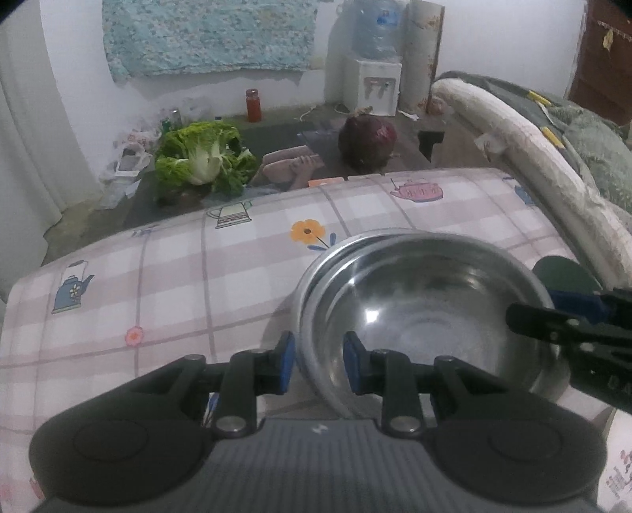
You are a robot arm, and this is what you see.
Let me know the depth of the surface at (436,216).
Its depth is about 32.0 centimetres.
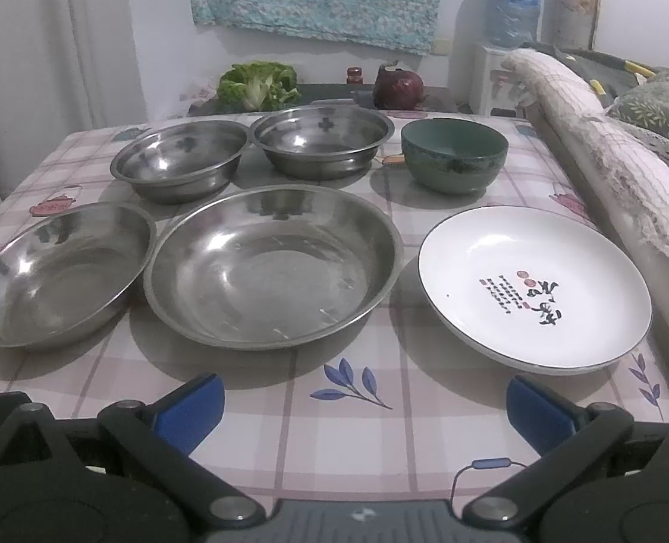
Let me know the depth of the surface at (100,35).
Its depth is about 148.5 centimetres.
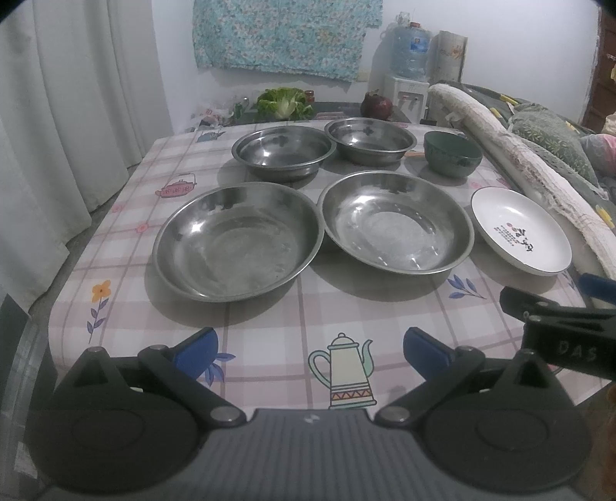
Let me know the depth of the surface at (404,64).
Its depth is about 155.5 centimetres.
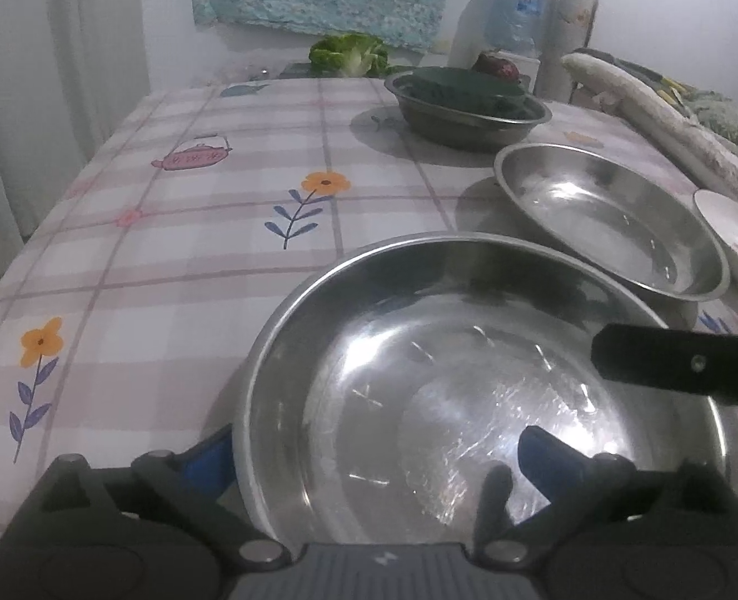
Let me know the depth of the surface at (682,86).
Its depth is about 77.6 centimetres.
